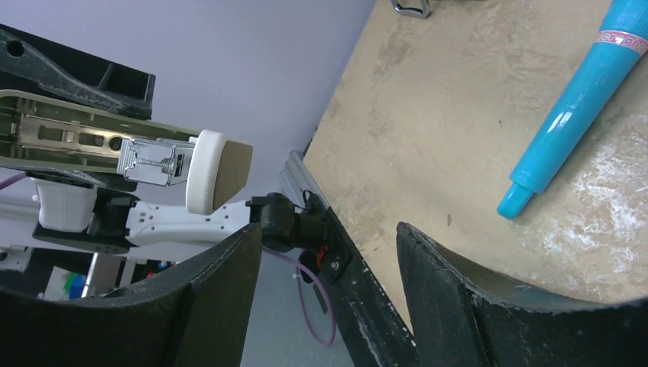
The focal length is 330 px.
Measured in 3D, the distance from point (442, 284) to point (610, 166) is 28.2 centimeters.
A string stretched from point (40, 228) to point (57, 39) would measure 33.2 centimeters.
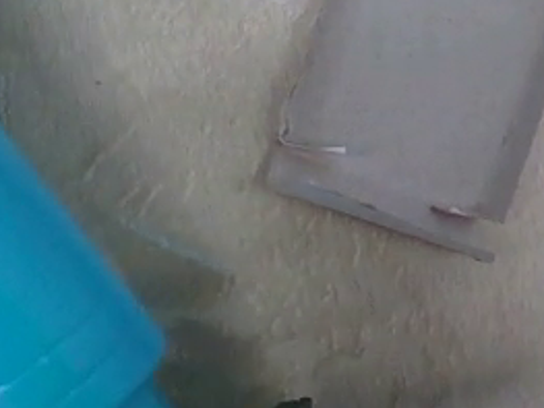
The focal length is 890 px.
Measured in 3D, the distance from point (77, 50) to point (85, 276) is 3.6 centimeters.
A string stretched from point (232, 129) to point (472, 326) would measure 5.5 centimeters.
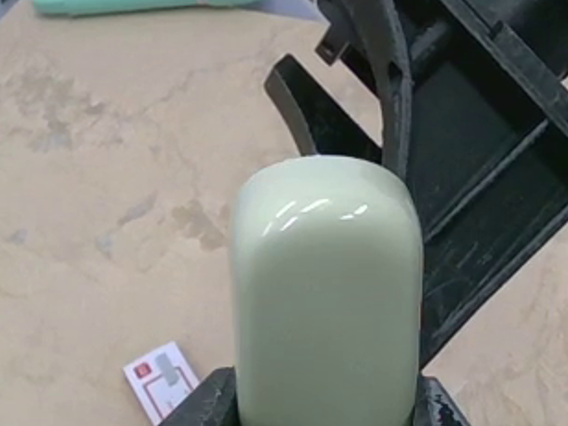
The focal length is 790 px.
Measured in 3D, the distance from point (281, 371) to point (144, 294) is 49.2 centimeters.
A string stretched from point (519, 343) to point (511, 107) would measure 34.7 centimeters.
